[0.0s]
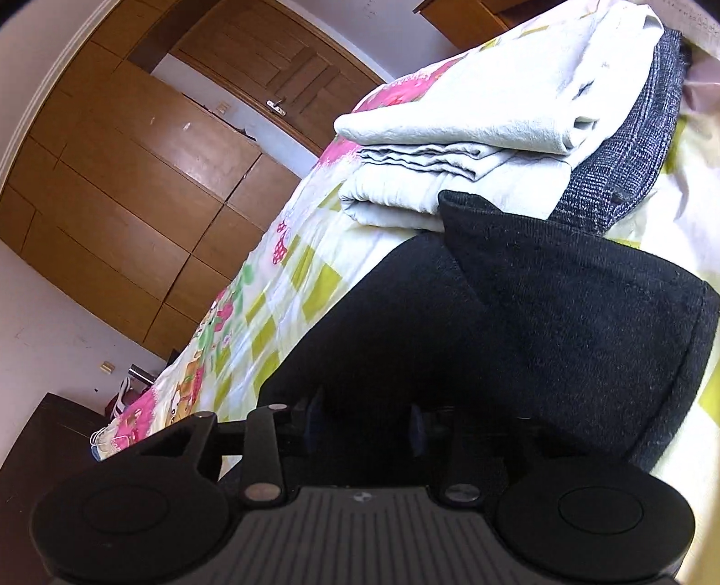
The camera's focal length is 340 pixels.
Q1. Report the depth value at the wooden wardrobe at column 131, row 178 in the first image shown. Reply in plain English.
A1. The estimated depth of the wooden wardrobe at column 131, row 178 in the first image shown from the camera is 1.718m.

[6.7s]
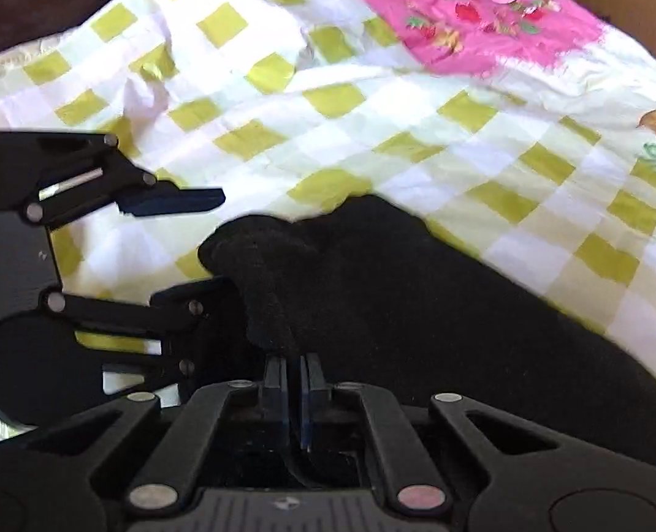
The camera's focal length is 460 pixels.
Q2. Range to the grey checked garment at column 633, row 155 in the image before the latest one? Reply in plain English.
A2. The depth at the grey checked garment at column 633, row 155 in the image before the latest one is 0.110m.

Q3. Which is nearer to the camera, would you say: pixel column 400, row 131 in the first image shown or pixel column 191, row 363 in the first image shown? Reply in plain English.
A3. Of pixel column 400, row 131 in the first image shown and pixel column 191, row 363 in the first image shown, the shallower in depth is pixel column 400, row 131 in the first image shown.

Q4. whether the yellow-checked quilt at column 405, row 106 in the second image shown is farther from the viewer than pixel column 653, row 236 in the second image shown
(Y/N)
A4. Y

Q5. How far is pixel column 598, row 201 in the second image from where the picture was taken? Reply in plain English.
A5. Seen from the camera, pixel column 598, row 201 in the second image lies at a depth of 0.390m.

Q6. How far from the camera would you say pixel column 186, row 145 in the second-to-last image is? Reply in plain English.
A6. The image puts pixel column 186, row 145 in the second-to-last image at a depth of 1.770m.

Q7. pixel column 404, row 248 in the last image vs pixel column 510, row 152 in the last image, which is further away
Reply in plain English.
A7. Comparing how far pixel column 404, row 248 in the last image and pixel column 510, row 152 in the last image are from the camera, the farther is pixel column 510, row 152 in the last image.

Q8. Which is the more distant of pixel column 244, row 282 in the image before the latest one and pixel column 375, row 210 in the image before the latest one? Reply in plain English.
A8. Comparing how far pixel column 244, row 282 in the image before the latest one and pixel column 375, row 210 in the image before the latest one are from the camera, the farther is pixel column 244, row 282 in the image before the latest one.

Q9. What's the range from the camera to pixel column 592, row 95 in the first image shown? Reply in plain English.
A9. The estimated depth of pixel column 592, row 95 in the first image shown from the camera is 0.099m.

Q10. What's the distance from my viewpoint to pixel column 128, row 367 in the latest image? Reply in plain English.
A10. The distance from the camera to pixel column 128, row 367 in the latest image is 0.150m.

